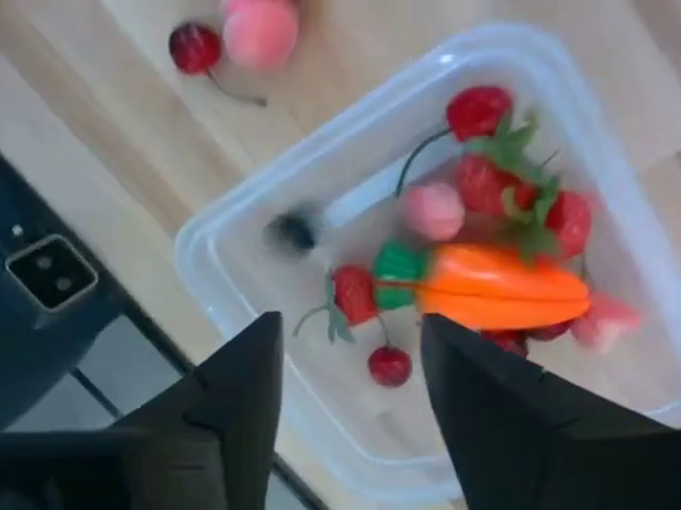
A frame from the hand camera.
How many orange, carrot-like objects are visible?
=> One.
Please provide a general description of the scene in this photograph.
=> The photograph looks down past two dark gripper fingers at a translucent plastic container resting on a light wooden surface. Inside the container are what appear to be artificial fruits and vegetables, mostly red and pink, along with an orange item that resembles a carrot. A few similar items lie outside the container, and a dark object with a metallic-edged component is visible at the left.
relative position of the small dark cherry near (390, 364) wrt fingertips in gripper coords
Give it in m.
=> 0.028 m to the right, 0.092 m down and 0.125 m forward to reach the small dark cherry near (390, 364).
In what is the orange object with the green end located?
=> In the translucent plastic container.
